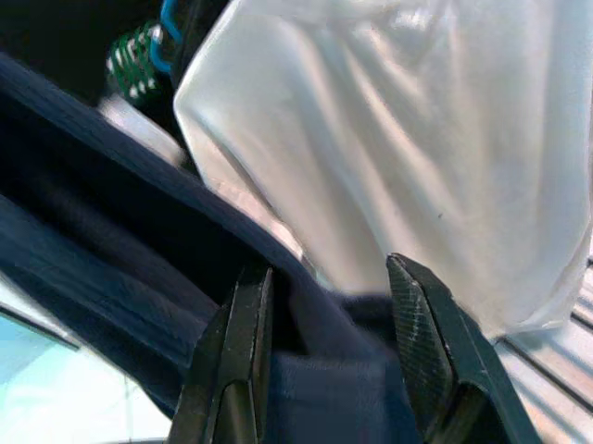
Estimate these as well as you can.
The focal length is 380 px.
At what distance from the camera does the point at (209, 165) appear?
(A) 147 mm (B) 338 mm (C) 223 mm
B
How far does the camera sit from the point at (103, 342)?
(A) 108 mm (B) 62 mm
A
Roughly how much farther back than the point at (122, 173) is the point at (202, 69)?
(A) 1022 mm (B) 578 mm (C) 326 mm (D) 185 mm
D
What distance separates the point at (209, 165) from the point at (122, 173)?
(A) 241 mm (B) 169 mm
A
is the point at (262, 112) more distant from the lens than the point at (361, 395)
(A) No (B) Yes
B
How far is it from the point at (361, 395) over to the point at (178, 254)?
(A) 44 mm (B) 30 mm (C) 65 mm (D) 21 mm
C
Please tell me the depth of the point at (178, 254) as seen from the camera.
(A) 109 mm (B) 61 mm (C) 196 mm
A
